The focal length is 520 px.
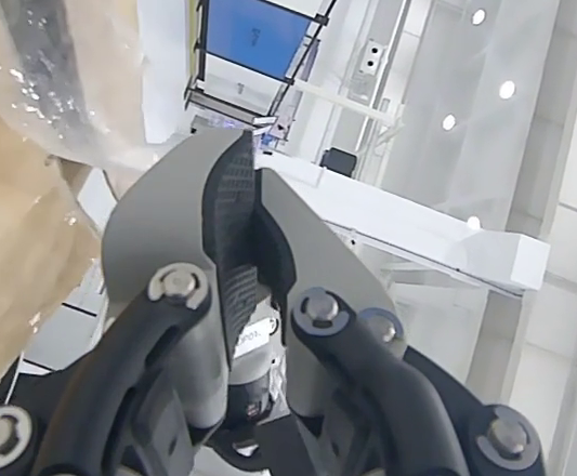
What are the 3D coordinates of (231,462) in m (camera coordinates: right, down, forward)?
(-0.037, 0.144, 0.348)

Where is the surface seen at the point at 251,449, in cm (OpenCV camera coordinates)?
(-2.4, 13.5, 34.6)

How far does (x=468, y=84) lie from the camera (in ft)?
30.454

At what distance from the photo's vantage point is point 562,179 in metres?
7.995

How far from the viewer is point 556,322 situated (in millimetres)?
8192

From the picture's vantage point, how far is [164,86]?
471.6cm

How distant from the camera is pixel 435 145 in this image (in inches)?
366.74

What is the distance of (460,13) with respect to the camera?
900.6 centimetres

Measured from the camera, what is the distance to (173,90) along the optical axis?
5.330m

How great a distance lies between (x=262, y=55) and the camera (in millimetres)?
5053

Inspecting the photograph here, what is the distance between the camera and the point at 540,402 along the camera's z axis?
8190 mm

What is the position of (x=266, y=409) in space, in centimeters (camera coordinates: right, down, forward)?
(-1.4, 11.1, 35.0)
